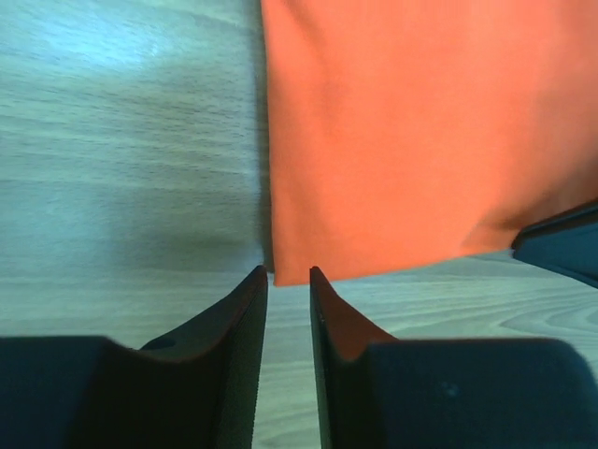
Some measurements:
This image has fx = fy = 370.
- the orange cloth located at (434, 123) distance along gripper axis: 7.2 centimetres
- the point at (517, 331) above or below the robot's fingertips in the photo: Below
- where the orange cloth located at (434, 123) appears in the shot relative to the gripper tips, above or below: Above
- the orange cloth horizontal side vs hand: Right
